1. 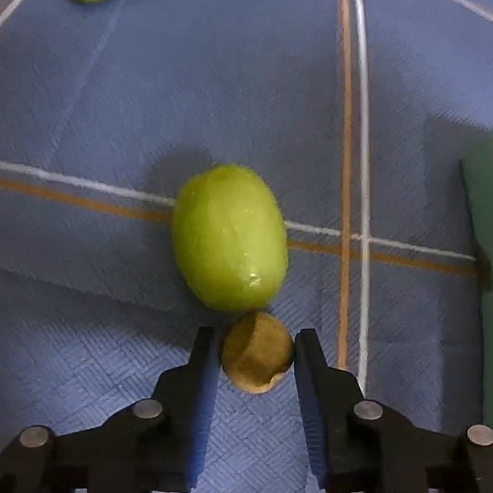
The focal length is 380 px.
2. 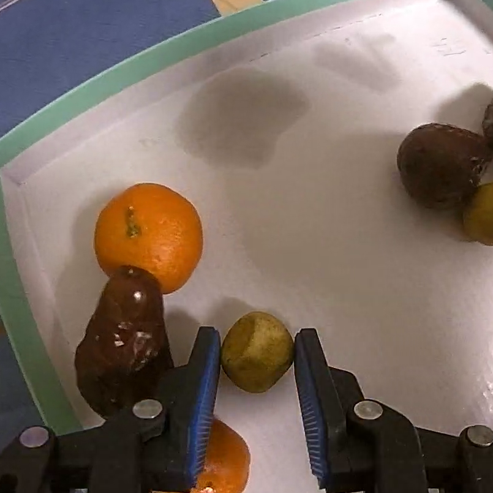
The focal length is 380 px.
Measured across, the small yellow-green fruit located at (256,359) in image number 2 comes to 2.3 cm.
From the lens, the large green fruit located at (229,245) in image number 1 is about 11.1 cm away.
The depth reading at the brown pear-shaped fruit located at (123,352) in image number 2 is 10.0 cm.
